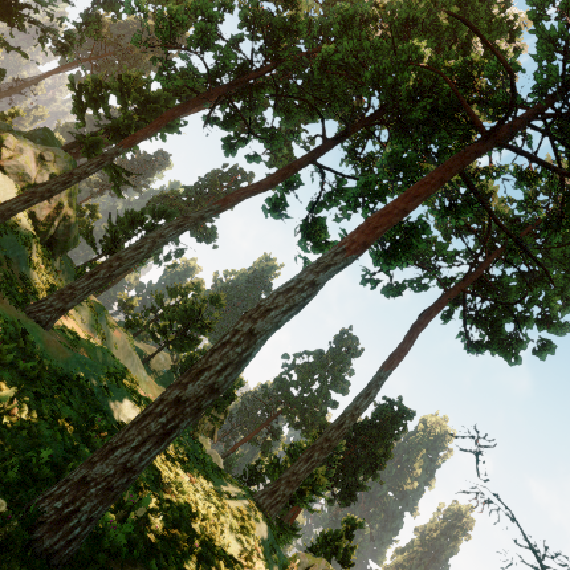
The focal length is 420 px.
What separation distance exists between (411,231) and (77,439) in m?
11.3

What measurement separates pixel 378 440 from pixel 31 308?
46198mm

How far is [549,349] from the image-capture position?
2136 centimetres

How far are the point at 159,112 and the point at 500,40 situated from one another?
69.1 ft

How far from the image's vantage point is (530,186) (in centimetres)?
1726

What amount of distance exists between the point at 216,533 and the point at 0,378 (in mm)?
7322

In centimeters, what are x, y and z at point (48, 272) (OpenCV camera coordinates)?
(-1292, -88, 2413)

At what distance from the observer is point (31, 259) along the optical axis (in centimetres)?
2030

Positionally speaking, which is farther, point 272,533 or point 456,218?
point 272,533

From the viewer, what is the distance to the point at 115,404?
585 inches

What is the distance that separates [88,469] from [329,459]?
3335 cm

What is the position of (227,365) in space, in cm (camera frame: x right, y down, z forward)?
(-106, 145, 837)

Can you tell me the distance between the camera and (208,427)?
4816cm

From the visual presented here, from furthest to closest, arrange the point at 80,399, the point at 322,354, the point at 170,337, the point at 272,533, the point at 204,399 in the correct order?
the point at 322,354 > the point at 170,337 > the point at 272,533 > the point at 80,399 > the point at 204,399

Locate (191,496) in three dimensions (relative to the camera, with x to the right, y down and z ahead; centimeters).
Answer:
(-269, 608, 1362)

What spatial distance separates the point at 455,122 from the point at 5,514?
706 inches

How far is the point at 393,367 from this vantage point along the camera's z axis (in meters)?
19.9

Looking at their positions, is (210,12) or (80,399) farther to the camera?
(210,12)

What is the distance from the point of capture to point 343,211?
2316 centimetres

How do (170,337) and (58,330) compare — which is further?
(170,337)

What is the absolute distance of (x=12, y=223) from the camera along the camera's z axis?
65.5 ft

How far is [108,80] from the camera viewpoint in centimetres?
6327

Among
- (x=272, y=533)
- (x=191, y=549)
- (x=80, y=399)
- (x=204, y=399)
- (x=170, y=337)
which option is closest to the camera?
(x=204, y=399)
